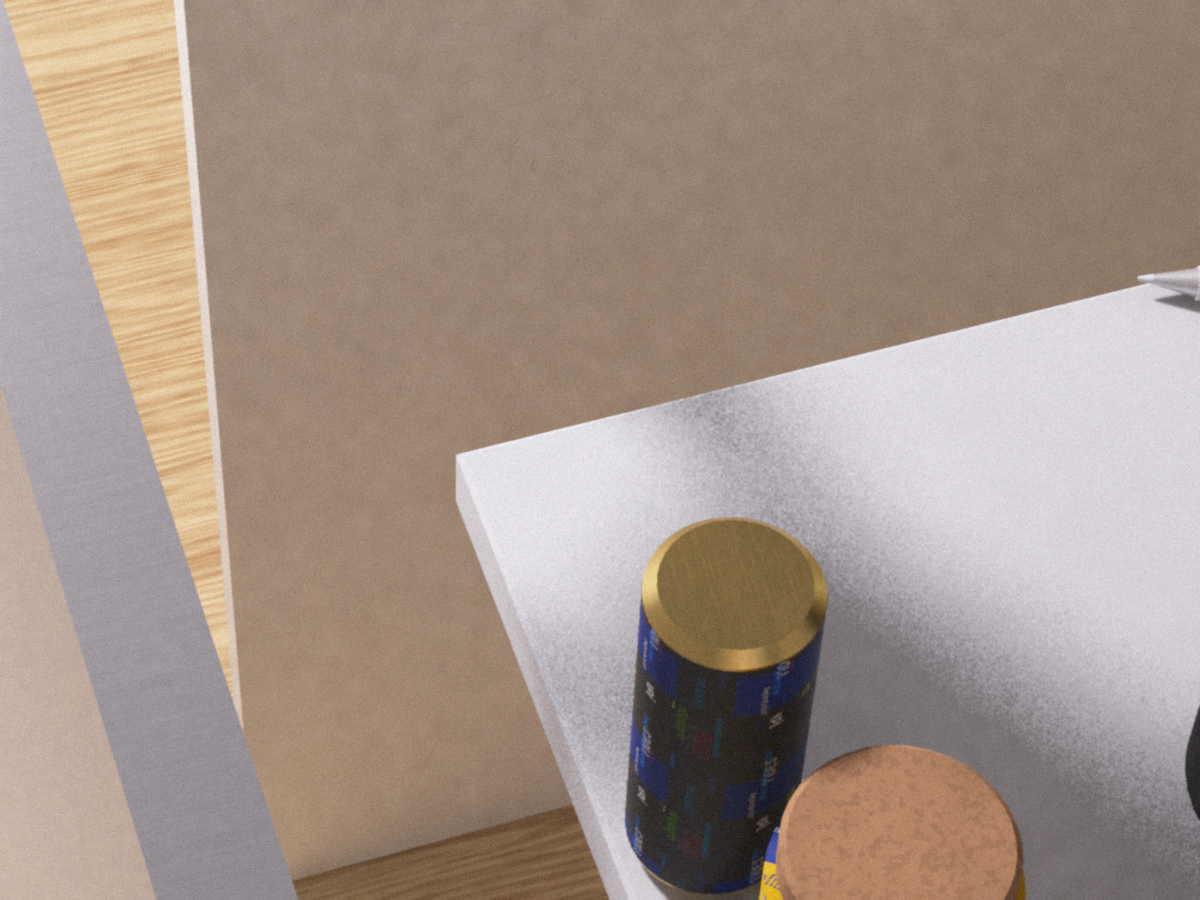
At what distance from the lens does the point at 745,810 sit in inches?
43.02

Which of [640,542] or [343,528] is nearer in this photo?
[640,542]

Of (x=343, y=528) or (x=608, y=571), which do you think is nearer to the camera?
(x=608, y=571)

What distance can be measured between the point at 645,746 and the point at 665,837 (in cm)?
4.0

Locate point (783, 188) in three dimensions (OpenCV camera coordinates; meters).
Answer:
(0.088, -0.126, 1.765)

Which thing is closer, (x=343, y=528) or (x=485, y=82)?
(x=485, y=82)

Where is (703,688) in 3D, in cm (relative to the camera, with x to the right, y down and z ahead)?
(2.9, 6.8, 104.0)

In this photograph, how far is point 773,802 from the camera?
1.098m

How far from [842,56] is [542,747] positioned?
0.551 meters

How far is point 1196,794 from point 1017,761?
5.8 centimetres

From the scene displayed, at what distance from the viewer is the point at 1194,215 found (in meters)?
1.895

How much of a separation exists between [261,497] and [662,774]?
76.1 cm

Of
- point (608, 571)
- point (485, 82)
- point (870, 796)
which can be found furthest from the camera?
point (485, 82)

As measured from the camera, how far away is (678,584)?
1.042 m

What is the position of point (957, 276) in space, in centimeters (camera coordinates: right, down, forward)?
(18.2, -8.8, 186.9)

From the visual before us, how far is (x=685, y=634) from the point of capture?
1032mm

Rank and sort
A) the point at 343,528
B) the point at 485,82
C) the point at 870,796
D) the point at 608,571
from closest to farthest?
1. the point at 870,796
2. the point at 608,571
3. the point at 485,82
4. the point at 343,528

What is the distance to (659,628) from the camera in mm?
1037

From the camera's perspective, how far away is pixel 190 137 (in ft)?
5.291

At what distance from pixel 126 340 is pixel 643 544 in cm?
119.1

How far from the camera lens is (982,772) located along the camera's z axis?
3.825 feet

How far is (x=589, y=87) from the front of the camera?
166.0 cm

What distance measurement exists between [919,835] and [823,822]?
27mm
